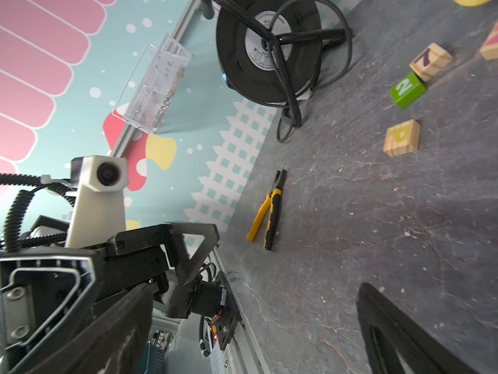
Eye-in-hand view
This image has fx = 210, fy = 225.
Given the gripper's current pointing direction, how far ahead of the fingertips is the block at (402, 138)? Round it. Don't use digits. Sixteen centimetres
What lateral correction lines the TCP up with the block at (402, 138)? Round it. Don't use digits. Right by sixteen centimetres
